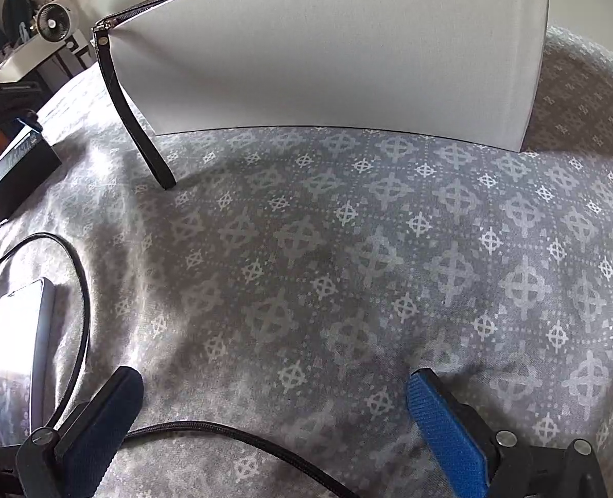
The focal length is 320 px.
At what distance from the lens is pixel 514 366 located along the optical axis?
13.1 centimetres

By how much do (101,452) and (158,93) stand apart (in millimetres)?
292

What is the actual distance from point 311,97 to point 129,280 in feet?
0.639

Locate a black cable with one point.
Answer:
(270, 449)

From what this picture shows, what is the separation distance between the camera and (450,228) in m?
0.180

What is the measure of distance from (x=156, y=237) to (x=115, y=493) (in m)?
0.180

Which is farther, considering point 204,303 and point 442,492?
point 204,303

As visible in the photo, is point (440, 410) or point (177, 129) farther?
point (177, 129)

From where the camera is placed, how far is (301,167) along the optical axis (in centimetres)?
23.2

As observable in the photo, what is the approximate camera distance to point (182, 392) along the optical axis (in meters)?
0.152

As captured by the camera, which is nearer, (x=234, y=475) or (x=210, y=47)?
(x=234, y=475)

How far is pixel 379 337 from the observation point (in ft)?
0.509

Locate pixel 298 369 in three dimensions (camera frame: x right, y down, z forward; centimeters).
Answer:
(-0.3, 6.1, 15.2)

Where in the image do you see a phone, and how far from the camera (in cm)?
[13, 341], 16.1 cm

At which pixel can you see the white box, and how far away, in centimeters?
(322, 33), 17.6 centimeters

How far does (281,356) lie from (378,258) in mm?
77

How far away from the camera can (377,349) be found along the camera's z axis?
0.152 meters

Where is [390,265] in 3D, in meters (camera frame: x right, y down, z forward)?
(0.048, 0.009, 0.175)

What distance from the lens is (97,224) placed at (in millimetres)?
233

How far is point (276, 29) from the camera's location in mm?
180
